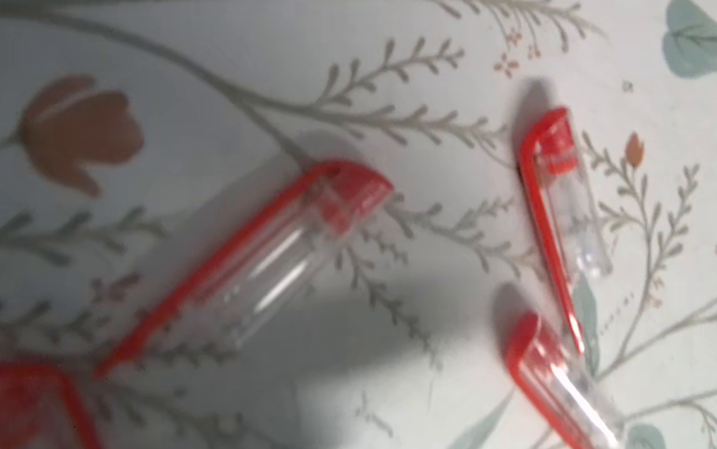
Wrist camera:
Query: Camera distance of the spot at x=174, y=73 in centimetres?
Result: Roughly 9.9 centimeters from the viewpoint.
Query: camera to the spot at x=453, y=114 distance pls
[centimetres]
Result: I'd estimate 11.0 centimeters.
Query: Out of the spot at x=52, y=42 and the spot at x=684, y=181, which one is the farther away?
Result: The spot at x=684, y=181 is more distant.
